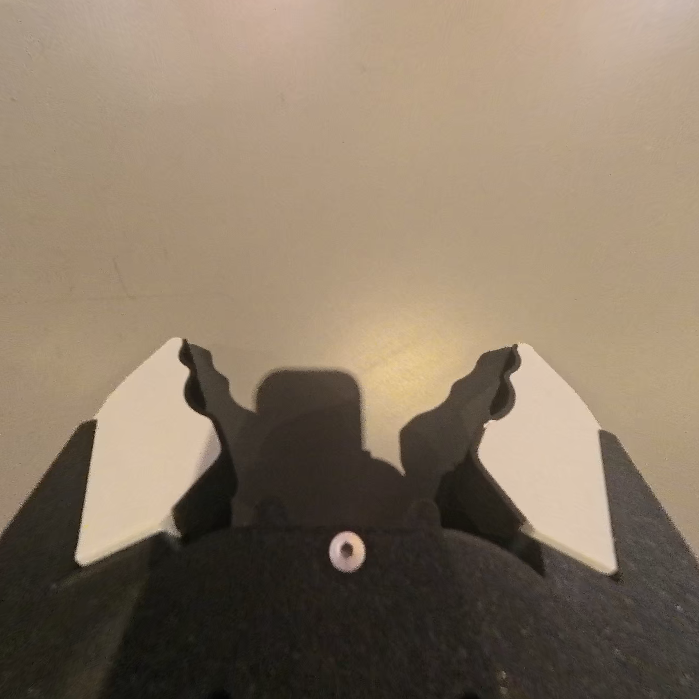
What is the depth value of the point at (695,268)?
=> 0.135 m
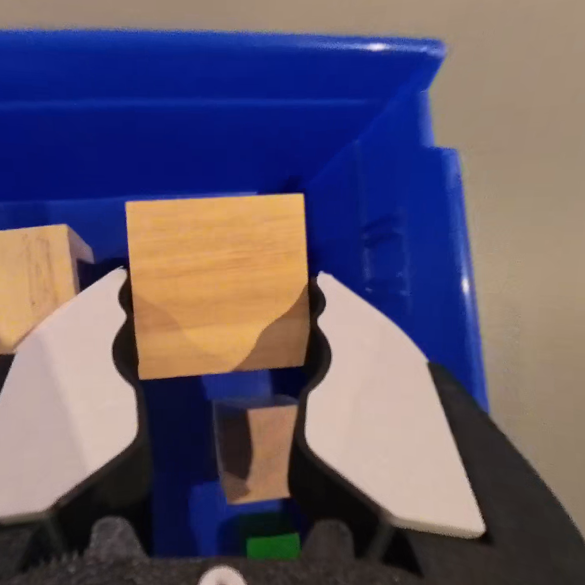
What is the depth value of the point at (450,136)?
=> 0.265 m
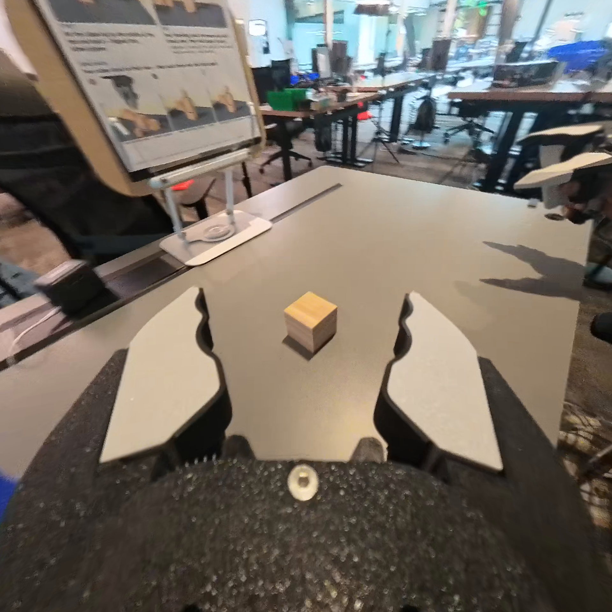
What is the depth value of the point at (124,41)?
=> 0.354 m
